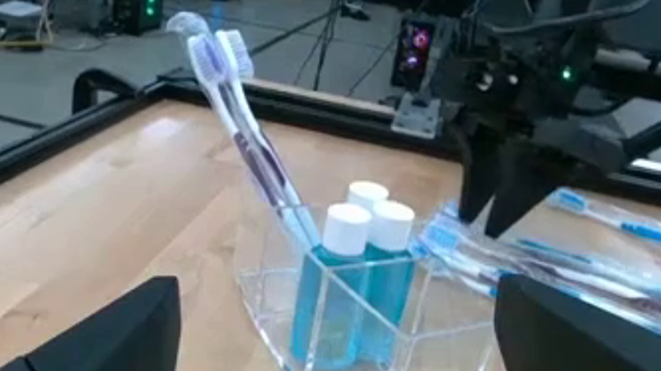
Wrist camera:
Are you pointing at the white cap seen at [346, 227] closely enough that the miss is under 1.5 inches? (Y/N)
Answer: N
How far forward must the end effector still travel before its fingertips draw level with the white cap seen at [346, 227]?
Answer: 8.0 inches
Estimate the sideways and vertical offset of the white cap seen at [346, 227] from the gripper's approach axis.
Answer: 1.0 inches right, 3.0 inches down
